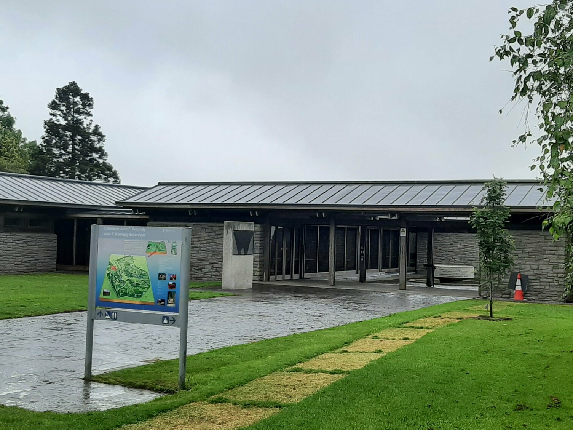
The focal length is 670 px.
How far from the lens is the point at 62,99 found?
180 ft

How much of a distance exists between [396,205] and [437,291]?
3.70 meters

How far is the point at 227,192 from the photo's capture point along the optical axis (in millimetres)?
26359

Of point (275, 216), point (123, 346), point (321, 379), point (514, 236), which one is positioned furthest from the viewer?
point (275, 216)

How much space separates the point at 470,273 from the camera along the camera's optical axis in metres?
29.0

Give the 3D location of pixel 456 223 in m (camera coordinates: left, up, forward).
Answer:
(-6.02, -0.31, 23.50)

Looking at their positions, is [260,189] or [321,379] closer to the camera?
[321,379]

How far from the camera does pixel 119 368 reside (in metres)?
8.63

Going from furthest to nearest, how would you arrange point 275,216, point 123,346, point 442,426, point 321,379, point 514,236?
point 275,216 → point 514,236 → point 123,346 → point 321,379 → point 442,426

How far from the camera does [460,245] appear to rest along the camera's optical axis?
3350 centimetres

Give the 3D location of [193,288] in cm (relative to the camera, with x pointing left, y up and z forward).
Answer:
(295, -234, 2146)

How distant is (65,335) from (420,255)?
24.5 m

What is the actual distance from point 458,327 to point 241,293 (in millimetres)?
9025

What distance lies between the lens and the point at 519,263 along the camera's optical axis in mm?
19846

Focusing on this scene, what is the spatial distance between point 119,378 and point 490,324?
788cm

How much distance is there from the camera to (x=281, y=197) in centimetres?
2441

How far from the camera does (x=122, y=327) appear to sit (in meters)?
12.4

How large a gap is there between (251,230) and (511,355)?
13.5 meters

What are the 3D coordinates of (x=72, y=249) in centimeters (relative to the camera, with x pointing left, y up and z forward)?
(914, -149, 2894)

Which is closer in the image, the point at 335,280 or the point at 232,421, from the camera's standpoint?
the point at 232,421

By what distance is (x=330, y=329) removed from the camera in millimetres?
12359

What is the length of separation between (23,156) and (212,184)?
26.5 meters

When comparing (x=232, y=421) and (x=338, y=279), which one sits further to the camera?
(x=338, y=279)
